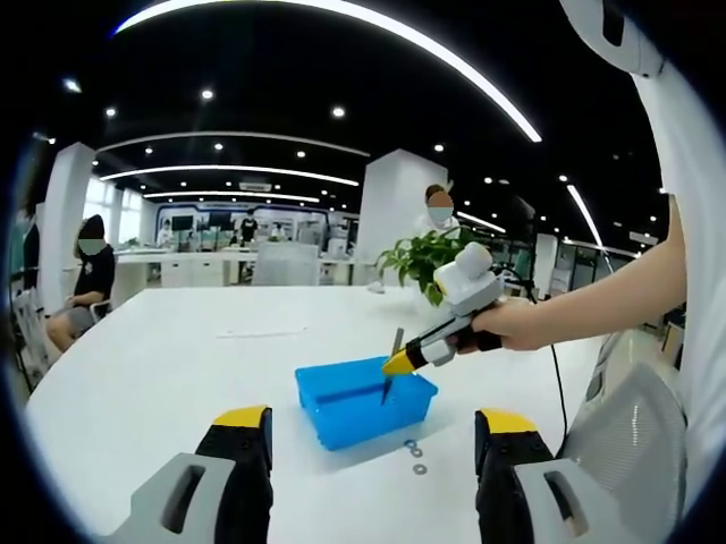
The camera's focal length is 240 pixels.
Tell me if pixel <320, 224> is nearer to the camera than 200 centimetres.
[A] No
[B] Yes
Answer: [A]
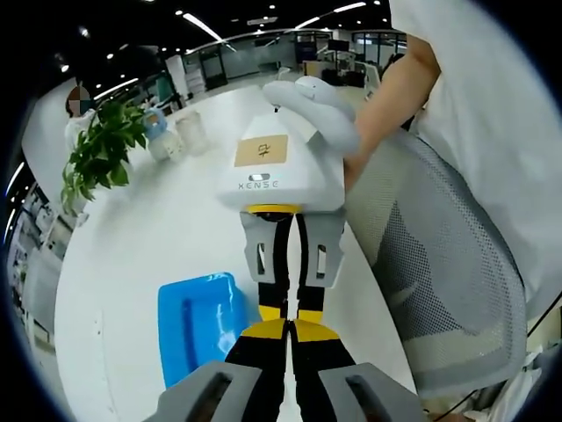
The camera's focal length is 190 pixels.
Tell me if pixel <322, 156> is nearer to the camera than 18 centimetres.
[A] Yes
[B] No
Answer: [A]
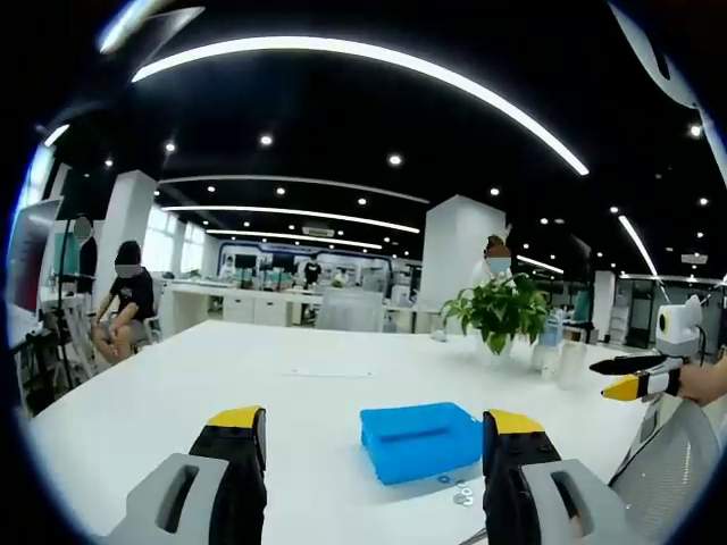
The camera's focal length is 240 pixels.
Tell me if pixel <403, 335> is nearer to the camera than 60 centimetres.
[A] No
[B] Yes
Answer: [A]
